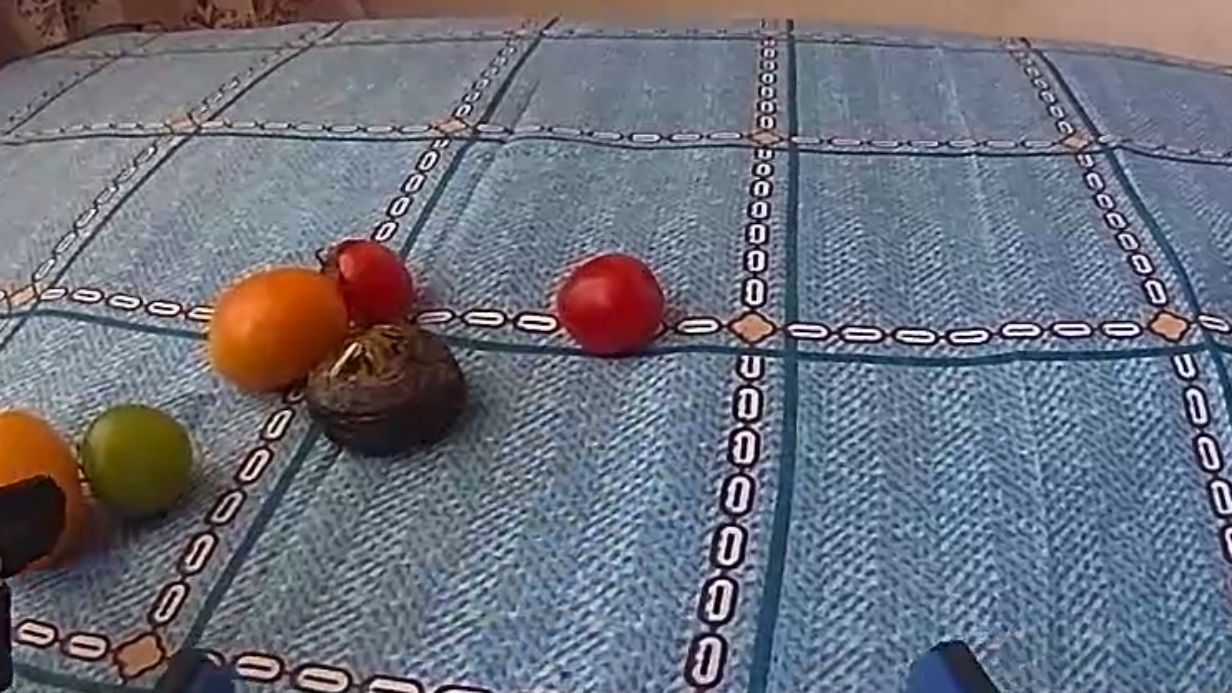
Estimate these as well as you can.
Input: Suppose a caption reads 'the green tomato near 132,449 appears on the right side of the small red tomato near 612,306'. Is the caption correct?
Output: No
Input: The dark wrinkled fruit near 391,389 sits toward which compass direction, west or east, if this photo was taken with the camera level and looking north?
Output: West
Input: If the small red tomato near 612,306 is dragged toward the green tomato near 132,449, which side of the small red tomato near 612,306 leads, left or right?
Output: Left
